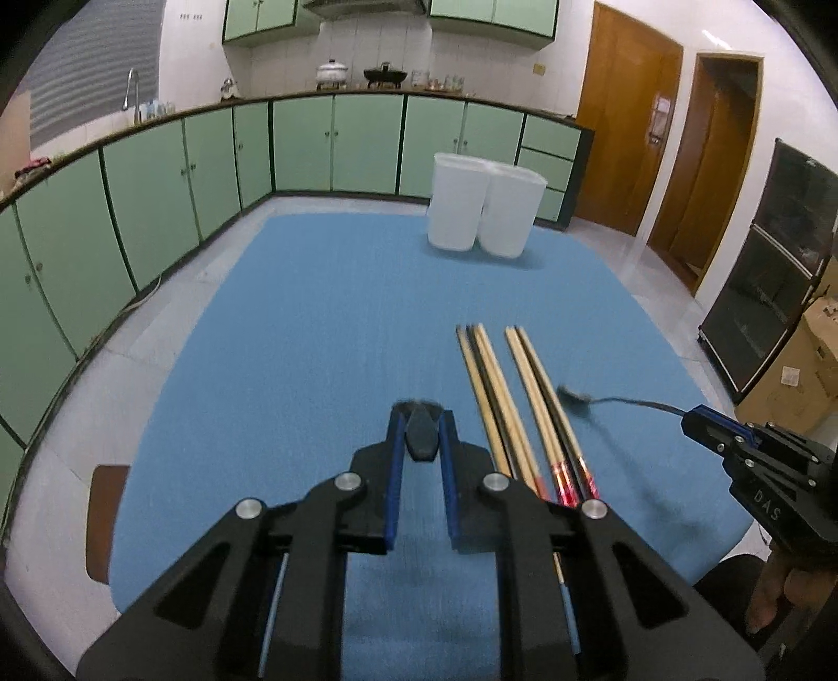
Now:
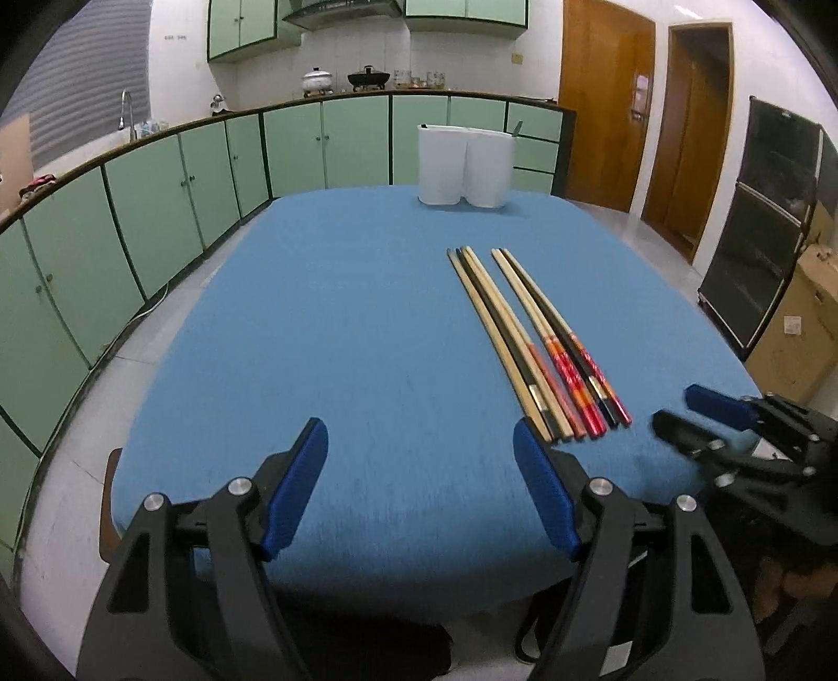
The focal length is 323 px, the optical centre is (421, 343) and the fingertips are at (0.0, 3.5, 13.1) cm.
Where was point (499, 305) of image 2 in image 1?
[509, 417]
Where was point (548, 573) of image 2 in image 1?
out of view
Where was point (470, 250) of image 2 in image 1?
[482, 331]
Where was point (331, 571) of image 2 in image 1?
out of view
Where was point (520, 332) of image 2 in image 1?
[527, 458]
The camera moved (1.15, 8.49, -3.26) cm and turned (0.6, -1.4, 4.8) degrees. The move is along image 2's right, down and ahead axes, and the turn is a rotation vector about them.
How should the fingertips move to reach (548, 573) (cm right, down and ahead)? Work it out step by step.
Same point in image 1: out of view, so can't triangulate
Depth ~ 11.8 cm
Right of the camera ~ 6.2 cm
Down from the camera ~ 11.2 cm
From the fingertips = (right, down, depth) - fingertips = (6.2, 11.2, 11.8) - (0.0, 3.5, 13.1) = (6.2, 7.7, -1.3) cm
Between the fingers? no
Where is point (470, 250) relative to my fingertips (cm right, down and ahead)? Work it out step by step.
Same point in image 1: (482, 331)
Lens distortion: small
With the camera's turn undone = (482, 331) rotated by (-0.6, 1.4, -4.8) degrees = (489, 329)
Shift in y = 329 - 250 = 79 px
Pixels from centre = 329 - 343 = -14 px
Depth = (focal length * move down - pixels from centre * move ahead) / shift = (323 * 8.49 - (-14) * (-3.26)) / 79 = (2742.27 - 45.64) / 79 = 2696.63 / 79 = 34.1 cm
Right of the camera ~ 5.3 cm
Down from the camera ~ -10.2 cm
From the fingertips = (right, down, depth) - fingertips = (5.3, -10.2, 34.1) - (0.0, 3.5, 13.1) = (5.3, -13.7, 21.0) cm
Between the fingers? no
